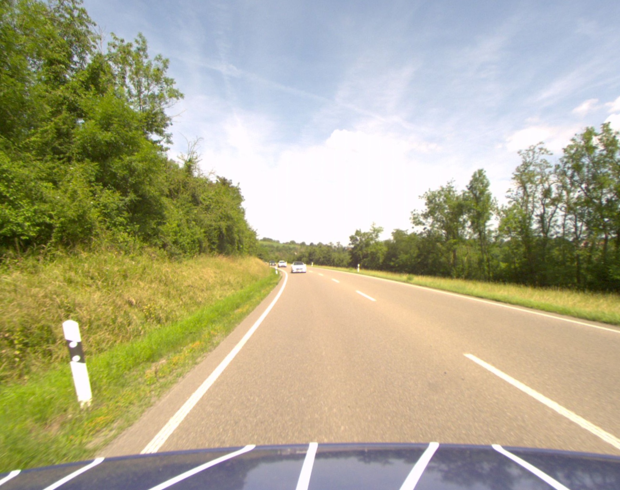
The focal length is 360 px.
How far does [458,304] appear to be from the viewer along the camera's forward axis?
12.2 meters

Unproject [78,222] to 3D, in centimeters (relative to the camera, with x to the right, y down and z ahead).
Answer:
(-682, -62, 1065)

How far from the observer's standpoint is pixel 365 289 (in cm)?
1889

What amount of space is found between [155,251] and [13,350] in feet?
33.2

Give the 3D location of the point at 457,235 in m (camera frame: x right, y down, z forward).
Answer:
(22.14, -1.26, 53.13)

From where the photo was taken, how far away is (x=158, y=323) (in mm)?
9395

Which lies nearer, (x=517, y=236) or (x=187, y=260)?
(x=187, y=260)

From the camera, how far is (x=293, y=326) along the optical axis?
9.11 metres

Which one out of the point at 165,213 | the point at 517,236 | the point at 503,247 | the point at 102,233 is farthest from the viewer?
the point at 503,247

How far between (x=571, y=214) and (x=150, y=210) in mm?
39738

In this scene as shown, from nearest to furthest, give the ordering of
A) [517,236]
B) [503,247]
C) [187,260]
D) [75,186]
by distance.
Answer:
1. [75,186]
2. [187,260]
3. [517,236]
4. [503,247]

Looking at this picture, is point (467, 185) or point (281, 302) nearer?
point (281, 302)

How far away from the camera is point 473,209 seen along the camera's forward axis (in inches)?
2144

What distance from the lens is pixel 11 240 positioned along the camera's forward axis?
343 inches

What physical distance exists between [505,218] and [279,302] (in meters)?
32.6

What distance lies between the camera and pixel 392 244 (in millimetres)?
75751

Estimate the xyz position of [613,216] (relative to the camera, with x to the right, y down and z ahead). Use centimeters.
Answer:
(2935, -262, 3426)

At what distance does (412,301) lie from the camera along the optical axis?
1365 cm

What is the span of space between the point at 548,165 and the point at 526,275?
13.8 m

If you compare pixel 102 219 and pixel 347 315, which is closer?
pixel 347 315

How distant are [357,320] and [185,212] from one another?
48.1 ft

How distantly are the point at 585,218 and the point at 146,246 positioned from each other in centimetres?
3765

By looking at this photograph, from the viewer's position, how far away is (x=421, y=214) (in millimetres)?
60918
